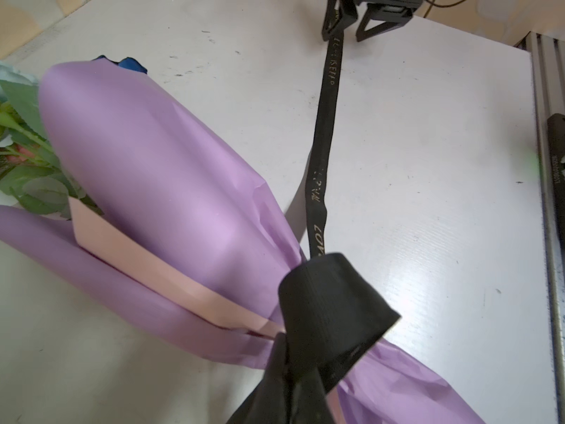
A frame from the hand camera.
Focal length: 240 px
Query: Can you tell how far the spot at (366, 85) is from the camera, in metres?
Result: 0.337 m
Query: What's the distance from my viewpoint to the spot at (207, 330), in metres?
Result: 0.149 m
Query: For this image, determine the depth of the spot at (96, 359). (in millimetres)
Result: 195 mm
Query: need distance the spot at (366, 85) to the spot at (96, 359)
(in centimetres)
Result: 41.5 cm
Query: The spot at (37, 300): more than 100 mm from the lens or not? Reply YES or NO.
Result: YES
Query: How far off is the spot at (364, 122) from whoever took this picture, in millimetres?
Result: 308 mm
